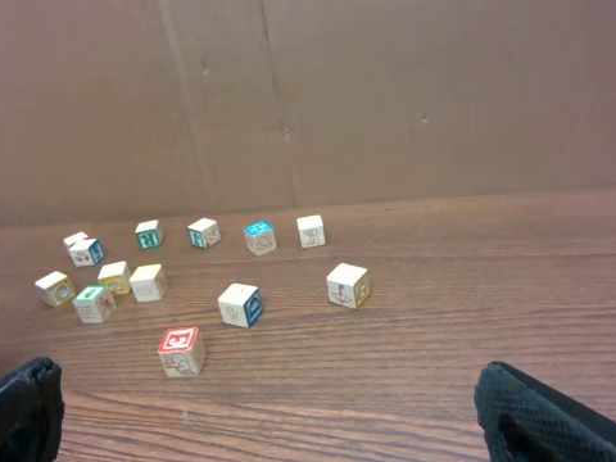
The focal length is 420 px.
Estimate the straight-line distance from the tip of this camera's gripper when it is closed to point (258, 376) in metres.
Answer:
0.267

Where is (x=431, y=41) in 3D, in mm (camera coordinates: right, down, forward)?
(151, -233, 520)

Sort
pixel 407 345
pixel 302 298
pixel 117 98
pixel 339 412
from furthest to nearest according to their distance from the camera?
pixel 117 98 → pixel 302 298 → pixel 407 345 → pixel 339 412

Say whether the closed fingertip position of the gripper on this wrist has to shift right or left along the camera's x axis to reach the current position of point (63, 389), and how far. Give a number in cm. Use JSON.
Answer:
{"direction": "left", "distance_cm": 21.3}

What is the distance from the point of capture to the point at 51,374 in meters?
0.085

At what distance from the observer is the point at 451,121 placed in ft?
1.832

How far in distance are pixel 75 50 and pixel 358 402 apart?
637 mm

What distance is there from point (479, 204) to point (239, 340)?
368mm

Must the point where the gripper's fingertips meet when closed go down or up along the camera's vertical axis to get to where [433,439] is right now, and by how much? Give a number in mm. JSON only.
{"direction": "down", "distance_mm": 100}

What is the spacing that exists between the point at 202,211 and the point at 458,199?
402 millimetres

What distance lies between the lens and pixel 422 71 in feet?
1.760

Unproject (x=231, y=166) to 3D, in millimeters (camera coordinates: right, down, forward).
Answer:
(-120, -102, 646)

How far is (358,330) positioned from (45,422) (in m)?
0.317

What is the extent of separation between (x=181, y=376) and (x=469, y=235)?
0.351 m

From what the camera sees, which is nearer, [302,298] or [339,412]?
[339,412]

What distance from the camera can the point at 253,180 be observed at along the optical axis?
2.133 feet

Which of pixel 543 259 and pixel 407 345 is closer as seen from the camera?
pixel 407 345

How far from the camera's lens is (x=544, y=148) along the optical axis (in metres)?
0.554

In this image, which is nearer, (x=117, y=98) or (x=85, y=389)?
(x=85, y=389)

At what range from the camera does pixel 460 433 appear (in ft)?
0.909

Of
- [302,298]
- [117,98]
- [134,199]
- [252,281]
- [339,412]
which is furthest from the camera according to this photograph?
[134,199]

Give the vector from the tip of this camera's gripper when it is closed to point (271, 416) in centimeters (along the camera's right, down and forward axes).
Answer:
(-2.0, 10.3, 21.3)

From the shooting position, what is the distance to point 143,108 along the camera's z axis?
0.630 metres

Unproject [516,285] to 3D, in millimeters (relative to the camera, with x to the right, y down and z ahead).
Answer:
(195, 51, 405)

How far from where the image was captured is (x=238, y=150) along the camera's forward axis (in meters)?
0.632

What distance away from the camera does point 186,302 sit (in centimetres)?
45.8

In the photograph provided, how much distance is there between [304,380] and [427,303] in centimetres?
14.2
